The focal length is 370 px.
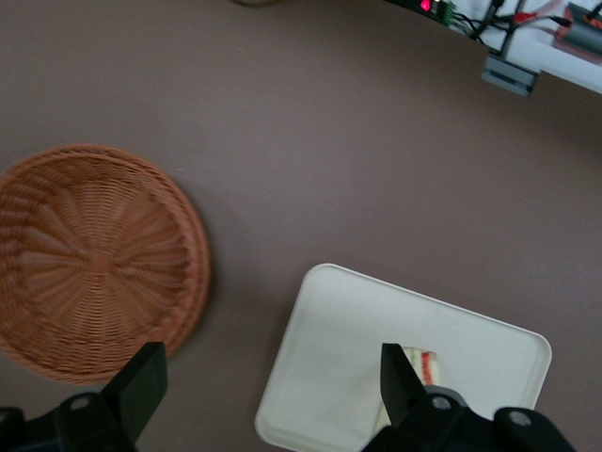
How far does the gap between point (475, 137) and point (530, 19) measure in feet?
0.611

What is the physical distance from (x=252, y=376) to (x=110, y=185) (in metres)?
0.322

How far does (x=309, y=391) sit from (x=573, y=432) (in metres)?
0.395

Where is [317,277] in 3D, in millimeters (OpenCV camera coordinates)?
(19, 64, 509)

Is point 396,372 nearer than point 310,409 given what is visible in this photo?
Yes

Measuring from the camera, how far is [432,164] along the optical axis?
51.7 cm

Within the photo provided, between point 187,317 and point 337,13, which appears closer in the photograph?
point 187,317

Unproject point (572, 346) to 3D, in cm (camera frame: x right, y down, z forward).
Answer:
(39.6, 16.9, 53.4)

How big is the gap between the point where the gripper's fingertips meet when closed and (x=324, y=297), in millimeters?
351

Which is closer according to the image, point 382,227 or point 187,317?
point 187,317

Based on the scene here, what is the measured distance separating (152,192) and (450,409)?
44.9 centimetres

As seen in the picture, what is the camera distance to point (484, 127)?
0.520m

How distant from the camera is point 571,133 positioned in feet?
1.729

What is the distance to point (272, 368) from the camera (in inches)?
20.08

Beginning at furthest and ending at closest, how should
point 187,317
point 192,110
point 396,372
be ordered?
point 192,110, point 187,317, point 396,372

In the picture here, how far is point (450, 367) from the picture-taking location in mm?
522

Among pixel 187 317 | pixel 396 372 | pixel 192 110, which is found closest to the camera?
pixel 396 372

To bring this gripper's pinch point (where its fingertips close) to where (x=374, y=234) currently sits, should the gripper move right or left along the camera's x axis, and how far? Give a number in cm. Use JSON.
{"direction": "right", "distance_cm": 11.2}

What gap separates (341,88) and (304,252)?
0.234 metres

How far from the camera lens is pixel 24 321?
1.534 feet

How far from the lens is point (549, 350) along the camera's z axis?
53.0cm

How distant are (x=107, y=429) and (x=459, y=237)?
0.512 metres

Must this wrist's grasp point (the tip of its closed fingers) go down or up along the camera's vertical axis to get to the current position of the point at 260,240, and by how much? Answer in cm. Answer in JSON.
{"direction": "up", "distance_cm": 3.9}

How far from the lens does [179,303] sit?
1.568 ft

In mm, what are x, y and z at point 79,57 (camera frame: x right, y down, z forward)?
(-300, -232, 486)

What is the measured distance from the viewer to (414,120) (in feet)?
1.685

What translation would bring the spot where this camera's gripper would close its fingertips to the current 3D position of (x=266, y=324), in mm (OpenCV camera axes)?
(-39, 78, 345)
